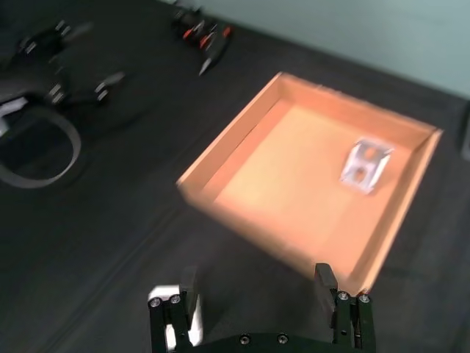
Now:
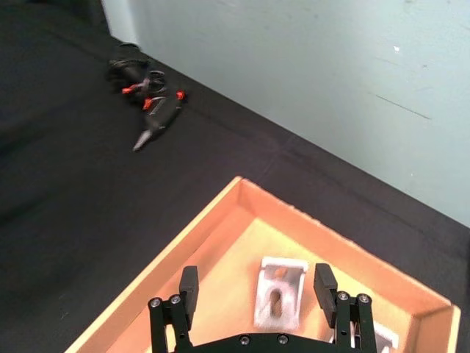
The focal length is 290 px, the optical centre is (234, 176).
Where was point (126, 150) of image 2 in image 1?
[194, 76]
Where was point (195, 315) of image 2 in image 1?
[259, 161]
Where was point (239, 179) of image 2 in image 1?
[279, 74]
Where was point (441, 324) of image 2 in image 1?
[427, 146]
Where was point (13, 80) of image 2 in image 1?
[105, 42]
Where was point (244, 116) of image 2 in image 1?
[279, 41]
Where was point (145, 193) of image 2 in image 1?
[213, 100]
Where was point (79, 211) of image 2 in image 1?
[172, 115]
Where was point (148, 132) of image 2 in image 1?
[209, 59]
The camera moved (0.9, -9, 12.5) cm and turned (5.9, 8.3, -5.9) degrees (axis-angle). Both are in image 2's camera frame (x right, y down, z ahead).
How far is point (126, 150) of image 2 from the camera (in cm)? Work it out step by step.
Same point in image 1: (194, 76)
Lens distortion: small
Without the rotation = (194, 76) rotated by (-5.9, -8.3, 5.9) degrees = (161, 100)
Parallax in y = 100 - 150 = -50 px
Pixels from centre = 100 - 176 = -76 px
Depth = (focal length * move down - pixels from centre * move ahead) / parallax = (290 * (-9) - (-76) * 12.5) / (-50) = (-2610 - (-950)) / (-50) = -1660 / (-50) = 33.2 cm
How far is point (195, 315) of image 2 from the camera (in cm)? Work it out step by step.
Same point in image 1: (259, 161)
Lens distortion: small
Without the rotation = (259, 161) rotated by (-5.9, -8.3, 5.9) degrees = (217, 191)
Parallax in y = 191 - 315 = -124 px
Pixels from centre = 191 - 176 = 15 px
Depth = (focal length * move down - pixels from centre * move ahead) / parallax = (290 * (-9) - 15 * 12.5) / (-124) = (-2610 - 187.5) / (-124) = -2797.5 / (-124) = 22.6 cm
